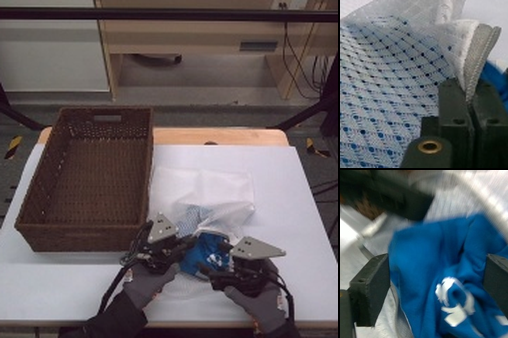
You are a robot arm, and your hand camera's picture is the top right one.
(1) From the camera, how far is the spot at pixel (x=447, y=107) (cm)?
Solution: 8.9
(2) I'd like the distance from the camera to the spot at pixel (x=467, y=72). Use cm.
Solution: 10.2
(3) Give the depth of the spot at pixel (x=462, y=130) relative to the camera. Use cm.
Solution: 7.7
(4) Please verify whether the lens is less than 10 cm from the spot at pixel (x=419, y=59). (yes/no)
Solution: no
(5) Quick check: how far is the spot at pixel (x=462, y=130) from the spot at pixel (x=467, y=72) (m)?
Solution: 0.030
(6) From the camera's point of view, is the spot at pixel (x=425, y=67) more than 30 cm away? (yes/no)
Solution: no
